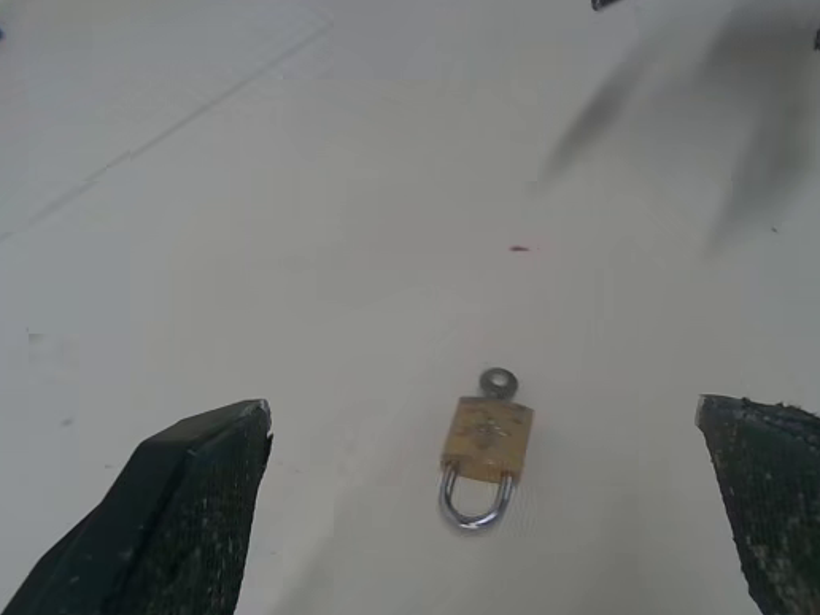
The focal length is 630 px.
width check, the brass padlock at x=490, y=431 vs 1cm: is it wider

yep

